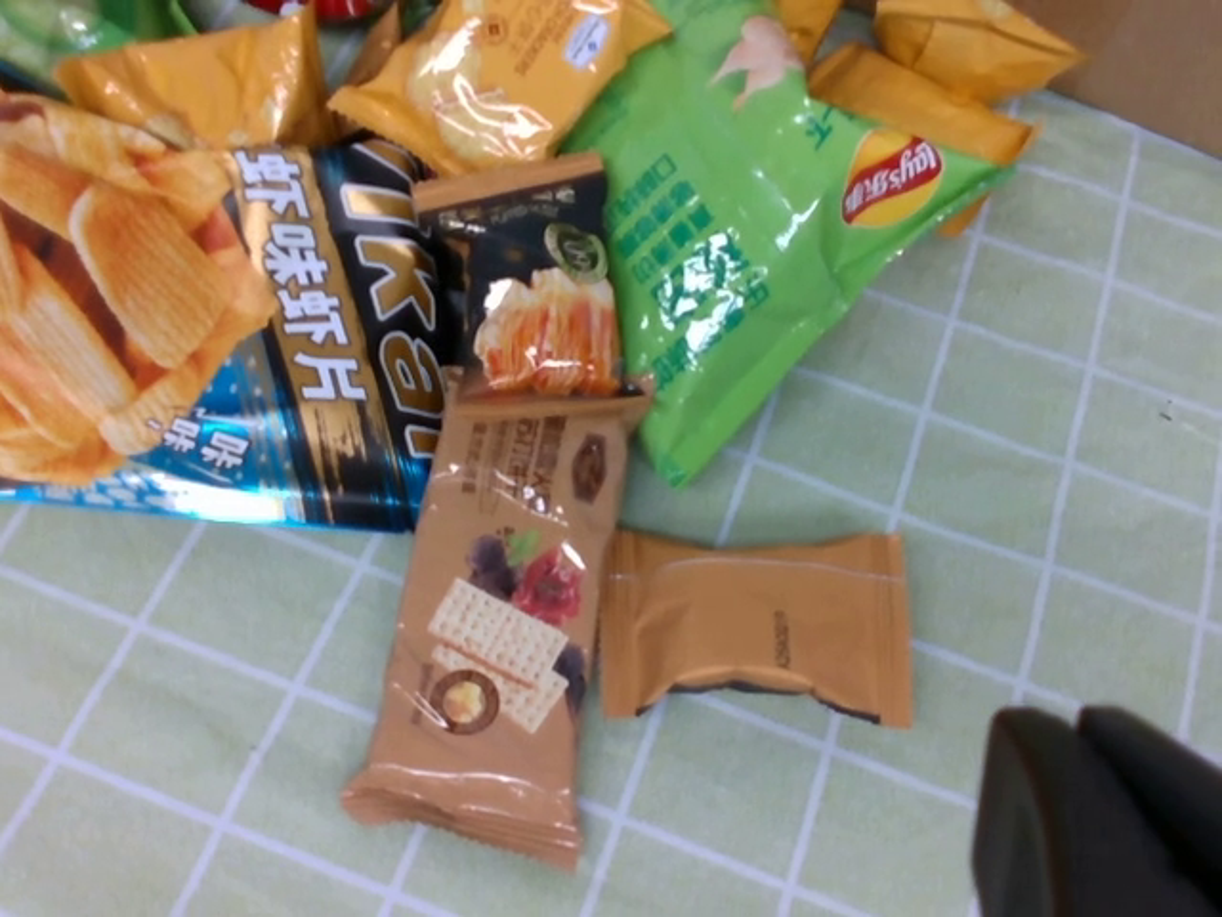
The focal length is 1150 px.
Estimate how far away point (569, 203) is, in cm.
32.7
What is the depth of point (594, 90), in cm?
33.5
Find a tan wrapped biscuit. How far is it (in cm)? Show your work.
Position in the image: (755, 627)
Edge pixels: (600, 627), (909, 631)
Span in the image = sqrt((909 - 600)^2 + (631 - 627)^2) = 309 px
Actual span: about 8.5 cm
Distance = focal length * actual span / span in the image = 1150 * 8.5 / 309 = 31.6 cm
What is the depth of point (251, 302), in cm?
32.1
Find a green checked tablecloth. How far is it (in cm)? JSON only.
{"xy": [1070, 574], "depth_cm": 34.8}
